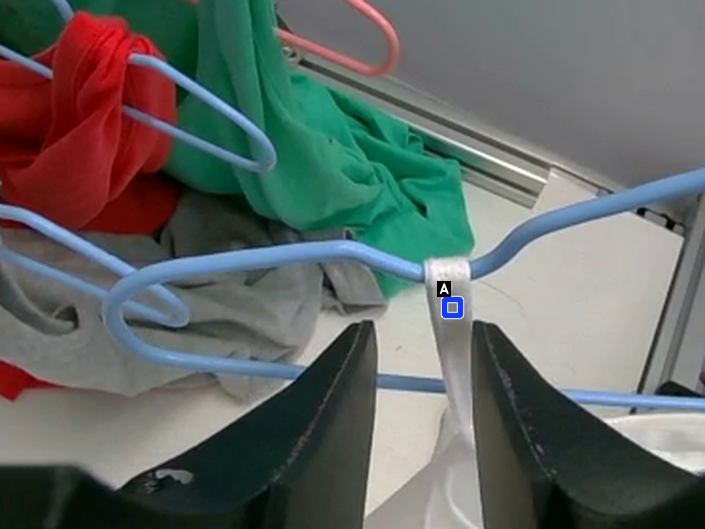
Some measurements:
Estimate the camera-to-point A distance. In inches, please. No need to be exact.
6
